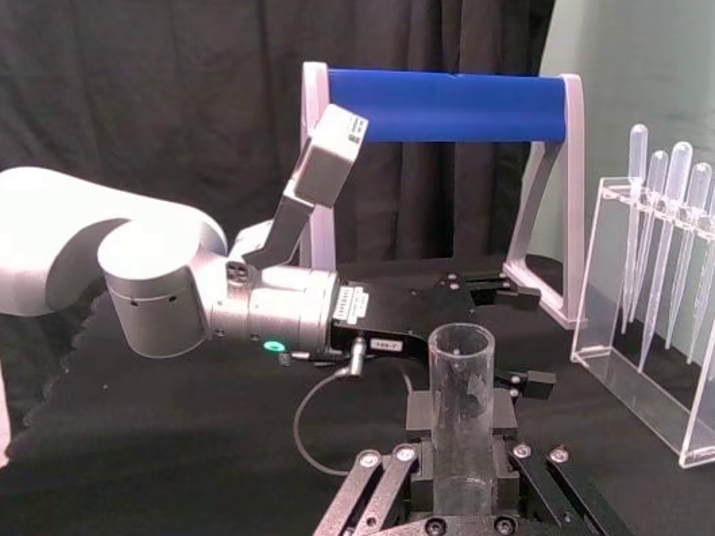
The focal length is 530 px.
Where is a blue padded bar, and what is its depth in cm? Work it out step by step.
Location: (409, 107)
Endpoints: (445, 140), (447, 73)
Span in pixels = sqrt((447 - 445)**2 + (140 - 73)**2) = 67 px
Real span ~ 6.7 cm
Distance from the camera = focal length * real span / span in pixels = 530 * 6.7 / 67 = 53.0 cm
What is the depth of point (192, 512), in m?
0.35
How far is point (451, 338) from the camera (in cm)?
15.0
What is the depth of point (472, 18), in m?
0.85
